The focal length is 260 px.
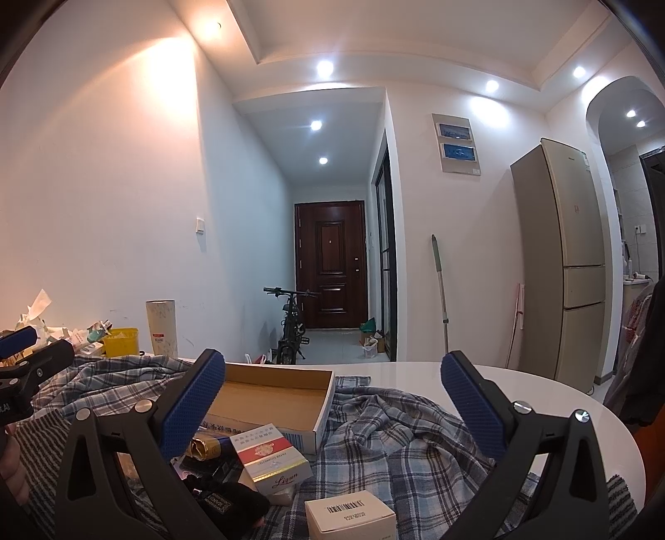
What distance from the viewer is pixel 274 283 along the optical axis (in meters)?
3.112

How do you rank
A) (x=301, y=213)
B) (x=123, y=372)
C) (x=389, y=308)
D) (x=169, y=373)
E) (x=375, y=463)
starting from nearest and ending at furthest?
(x=375, y=463) < (x=123, y=372) < (x=169, y=373) < (x=389, y=308) < (x=301, y=213)

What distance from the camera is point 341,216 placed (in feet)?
14.237

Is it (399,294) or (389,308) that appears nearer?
(399,294)

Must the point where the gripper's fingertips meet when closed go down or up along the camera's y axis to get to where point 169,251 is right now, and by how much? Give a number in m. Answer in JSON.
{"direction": "up", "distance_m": 0.167}

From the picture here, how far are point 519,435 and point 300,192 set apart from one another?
15.040ft

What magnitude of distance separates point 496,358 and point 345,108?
2.405m

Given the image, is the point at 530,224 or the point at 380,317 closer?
the point at 530,224

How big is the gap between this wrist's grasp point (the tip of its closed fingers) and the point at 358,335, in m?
3.829

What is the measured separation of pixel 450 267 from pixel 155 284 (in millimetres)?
1700

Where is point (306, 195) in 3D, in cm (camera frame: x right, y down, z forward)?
(-44.8, -144.5, 433.2)

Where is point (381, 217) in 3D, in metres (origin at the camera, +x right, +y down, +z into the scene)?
(0.625, -0.758, 3.108)

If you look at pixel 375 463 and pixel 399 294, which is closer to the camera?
pixel 375 463

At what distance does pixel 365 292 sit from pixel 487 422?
4299 millimetres

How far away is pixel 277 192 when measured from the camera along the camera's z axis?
3.254 meters

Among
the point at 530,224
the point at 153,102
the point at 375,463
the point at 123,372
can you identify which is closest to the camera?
the point at 375,463

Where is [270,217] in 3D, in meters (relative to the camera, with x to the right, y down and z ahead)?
(-0.734, -0.725, 2.950)

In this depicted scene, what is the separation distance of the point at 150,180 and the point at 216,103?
950 millimetres

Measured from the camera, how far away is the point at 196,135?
124.2 cm

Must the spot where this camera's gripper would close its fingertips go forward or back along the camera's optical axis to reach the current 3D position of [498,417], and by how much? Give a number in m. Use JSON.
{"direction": "back", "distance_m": 0.070}

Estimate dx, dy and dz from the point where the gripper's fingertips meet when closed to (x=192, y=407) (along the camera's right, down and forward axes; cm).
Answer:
(-5.2, 1.1, -5.5)

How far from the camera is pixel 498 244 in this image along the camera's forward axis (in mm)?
1522

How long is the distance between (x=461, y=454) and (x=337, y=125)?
2.708 metres

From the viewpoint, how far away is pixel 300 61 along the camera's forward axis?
1.341 metres

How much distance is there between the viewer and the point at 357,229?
432.3 centimetres

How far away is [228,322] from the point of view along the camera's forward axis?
180.1 cm

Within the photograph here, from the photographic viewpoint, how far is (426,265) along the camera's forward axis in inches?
61.34
